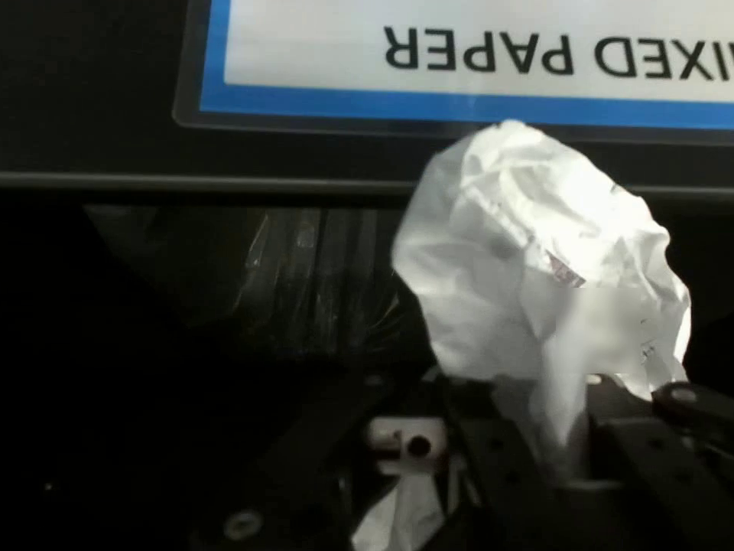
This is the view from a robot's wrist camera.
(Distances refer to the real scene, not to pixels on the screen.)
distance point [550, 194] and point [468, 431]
~6.6 cm
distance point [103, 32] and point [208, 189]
~6.5 cm
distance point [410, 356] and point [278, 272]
~14.8 cm
